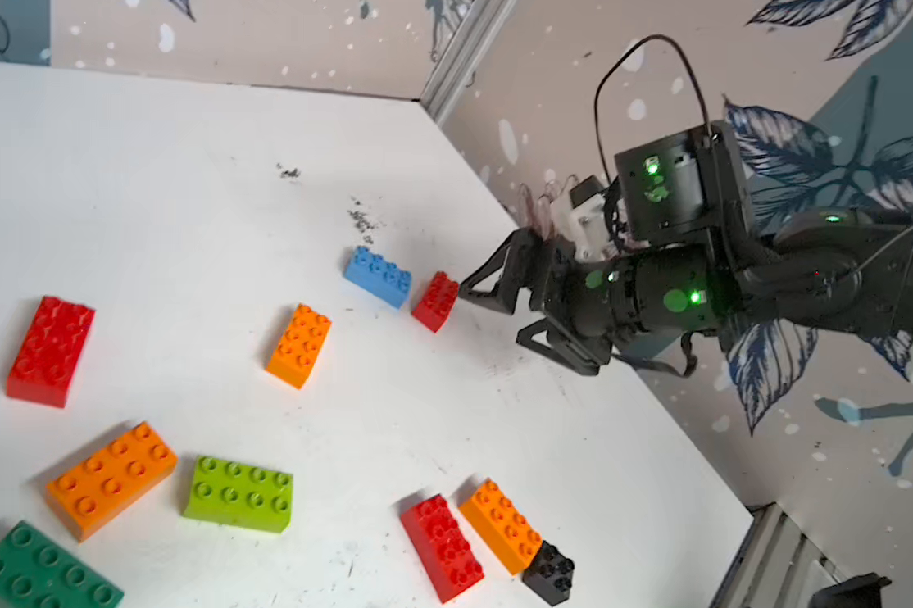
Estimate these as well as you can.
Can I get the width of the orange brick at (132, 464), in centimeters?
3.4 centimeters.
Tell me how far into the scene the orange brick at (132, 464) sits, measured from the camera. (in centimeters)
31.9 centimeters.
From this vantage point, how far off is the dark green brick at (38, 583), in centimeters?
26.9 centimeters.
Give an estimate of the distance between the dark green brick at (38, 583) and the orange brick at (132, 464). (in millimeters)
71 millimeters.
